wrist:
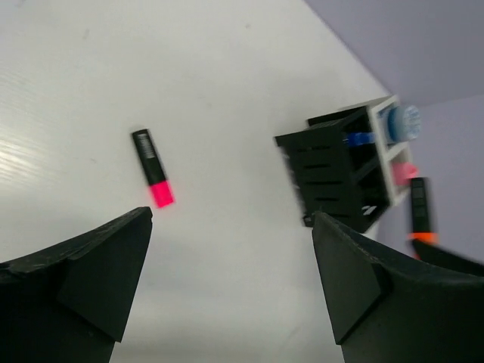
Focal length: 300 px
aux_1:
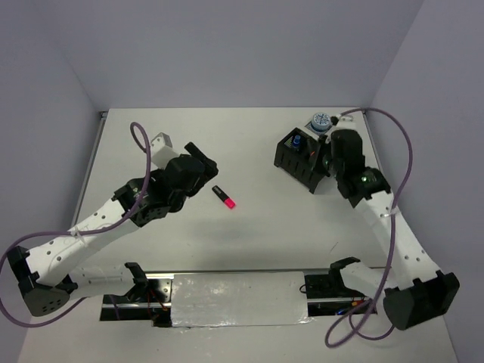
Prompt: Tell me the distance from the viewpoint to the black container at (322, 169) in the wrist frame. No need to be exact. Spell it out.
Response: forty-nine centimetres

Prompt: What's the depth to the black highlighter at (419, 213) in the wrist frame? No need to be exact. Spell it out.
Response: thirty-six centimetres

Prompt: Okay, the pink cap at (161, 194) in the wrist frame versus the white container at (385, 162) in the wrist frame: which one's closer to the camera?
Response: the pink cap

